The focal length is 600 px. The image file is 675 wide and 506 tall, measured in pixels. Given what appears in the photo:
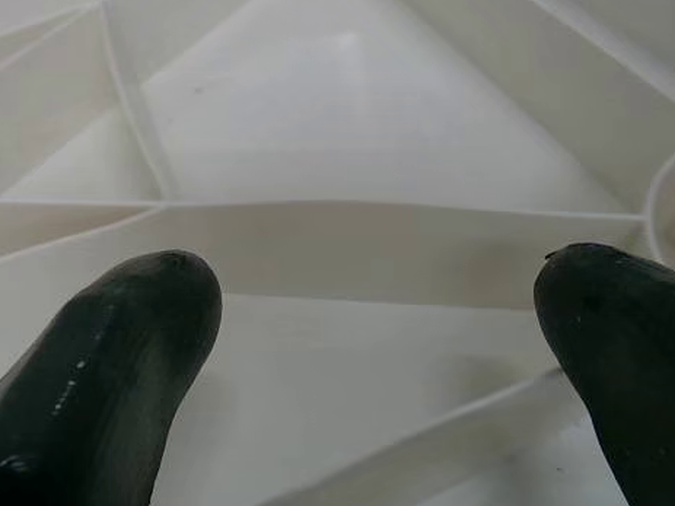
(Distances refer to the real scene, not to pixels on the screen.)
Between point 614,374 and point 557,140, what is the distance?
0.108 metres

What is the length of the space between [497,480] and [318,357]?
0.044 meters

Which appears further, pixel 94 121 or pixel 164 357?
pixel 94 121

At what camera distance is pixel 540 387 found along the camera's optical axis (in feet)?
0.328

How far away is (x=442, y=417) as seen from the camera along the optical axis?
0.323 ft

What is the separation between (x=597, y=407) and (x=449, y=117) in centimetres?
11.8

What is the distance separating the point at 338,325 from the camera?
0.450ft

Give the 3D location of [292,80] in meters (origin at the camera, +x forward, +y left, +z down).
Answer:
(0.204, 0.016, -0.059)

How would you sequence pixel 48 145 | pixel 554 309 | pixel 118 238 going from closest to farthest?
pixel 554 309 → pixel 118 238 → pixel 48 145

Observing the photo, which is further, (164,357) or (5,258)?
(5,258)

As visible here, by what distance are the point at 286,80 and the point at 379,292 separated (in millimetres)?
99

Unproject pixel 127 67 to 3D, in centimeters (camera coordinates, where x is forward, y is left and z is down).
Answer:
(19.2, 6.9, -6.1)

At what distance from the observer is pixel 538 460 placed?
4.59 inches

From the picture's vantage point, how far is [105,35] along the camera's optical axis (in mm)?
184

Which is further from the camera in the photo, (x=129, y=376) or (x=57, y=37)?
(x=57, y=37)

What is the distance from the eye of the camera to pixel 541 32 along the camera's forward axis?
0.168 meters

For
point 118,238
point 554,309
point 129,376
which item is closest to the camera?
point 129,376

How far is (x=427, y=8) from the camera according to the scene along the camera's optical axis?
21.3 centimetres

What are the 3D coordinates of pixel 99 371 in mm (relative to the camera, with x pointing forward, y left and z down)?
(64, 25, 13)

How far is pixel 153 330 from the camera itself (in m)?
0.074

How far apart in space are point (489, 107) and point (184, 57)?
0.108m

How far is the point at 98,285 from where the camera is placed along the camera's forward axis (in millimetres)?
77

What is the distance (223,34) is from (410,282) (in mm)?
133
